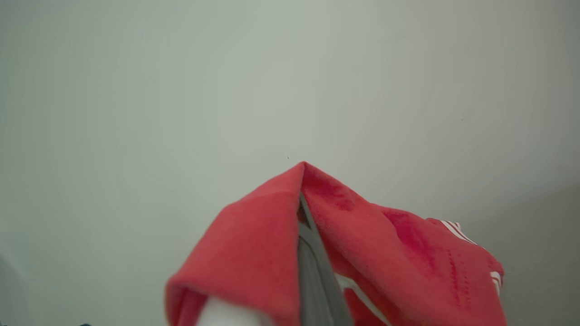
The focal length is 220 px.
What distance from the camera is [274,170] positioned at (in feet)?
2.194

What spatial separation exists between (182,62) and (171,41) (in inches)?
2.52

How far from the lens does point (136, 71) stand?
636 millimetres

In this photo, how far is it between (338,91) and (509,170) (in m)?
0.600

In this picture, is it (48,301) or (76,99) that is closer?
(76,99)

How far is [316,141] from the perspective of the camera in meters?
0.668

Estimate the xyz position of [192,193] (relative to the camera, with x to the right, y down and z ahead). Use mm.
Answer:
(-305, 39, 698)

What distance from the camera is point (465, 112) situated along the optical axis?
2.108 feet

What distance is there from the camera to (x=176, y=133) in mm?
668

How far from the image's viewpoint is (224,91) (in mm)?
647

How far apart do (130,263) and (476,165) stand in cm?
117.3

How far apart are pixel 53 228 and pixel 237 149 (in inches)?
27.47

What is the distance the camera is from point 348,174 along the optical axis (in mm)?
683

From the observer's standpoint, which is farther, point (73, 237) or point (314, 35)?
point (73, 237)

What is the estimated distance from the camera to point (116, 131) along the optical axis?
0.666m

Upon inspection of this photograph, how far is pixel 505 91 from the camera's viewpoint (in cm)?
62.8

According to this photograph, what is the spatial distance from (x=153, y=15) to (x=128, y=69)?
0.171m

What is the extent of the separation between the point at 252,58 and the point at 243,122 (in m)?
0.182

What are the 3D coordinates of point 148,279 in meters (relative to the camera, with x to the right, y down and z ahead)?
(-0.481, 0.340, 0.746)

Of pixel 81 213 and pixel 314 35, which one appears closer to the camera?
pixel 314 35

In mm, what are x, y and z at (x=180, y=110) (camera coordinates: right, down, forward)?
(-324, -209, 656)
